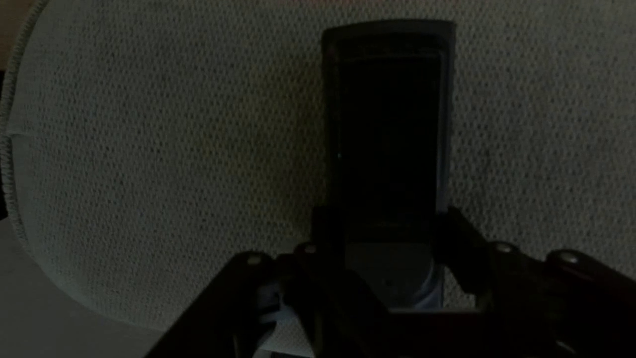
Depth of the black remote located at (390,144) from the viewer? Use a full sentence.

Relative to the camera, the black remote located at (390,144) sits at a depth of 14.8 centimetres.

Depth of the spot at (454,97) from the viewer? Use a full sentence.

Relative to the camera, the spot at (454,97) sits at a depth of 16.2 centimetres.

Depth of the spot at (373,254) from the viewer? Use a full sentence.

Relative to the camera, the spot at (373,254) sits at a depth of 15.8 centimetres.

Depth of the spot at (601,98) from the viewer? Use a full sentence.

Relative to the camera, the spot at (601,98) sits at a depth of 15.8 centimetres.

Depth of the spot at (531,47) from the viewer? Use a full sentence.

Relative to the camera, the spot at (531,47) sits at a depth of 16.2 centimetres.

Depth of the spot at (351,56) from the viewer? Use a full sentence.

Relative to the camera, the spot at (351,56) sits at a depth of 14.0 centimetres.

